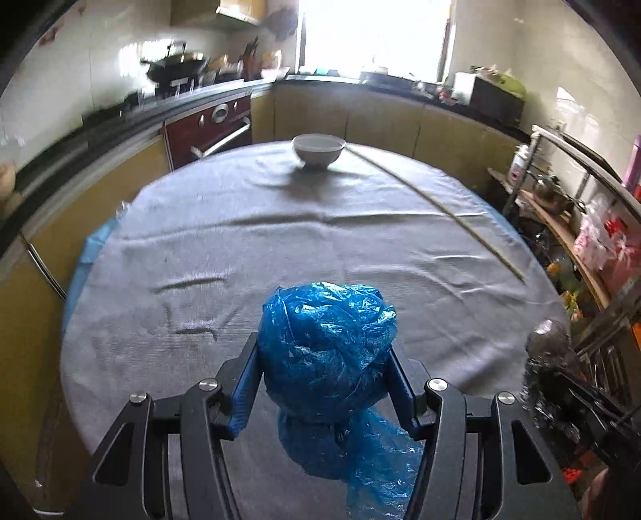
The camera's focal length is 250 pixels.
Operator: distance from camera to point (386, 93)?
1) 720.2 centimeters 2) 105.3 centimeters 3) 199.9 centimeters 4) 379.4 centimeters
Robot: 2)
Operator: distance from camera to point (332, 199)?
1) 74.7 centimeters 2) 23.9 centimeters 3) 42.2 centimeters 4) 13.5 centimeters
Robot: 3)
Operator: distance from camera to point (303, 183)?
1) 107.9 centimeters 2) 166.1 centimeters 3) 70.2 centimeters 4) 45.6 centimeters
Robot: 4)
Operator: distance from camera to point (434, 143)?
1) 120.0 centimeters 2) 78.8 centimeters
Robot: 1)
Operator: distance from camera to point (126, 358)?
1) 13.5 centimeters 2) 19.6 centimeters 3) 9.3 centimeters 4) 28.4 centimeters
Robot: 2)
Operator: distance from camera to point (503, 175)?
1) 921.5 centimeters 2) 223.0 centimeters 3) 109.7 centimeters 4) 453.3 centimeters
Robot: 3)
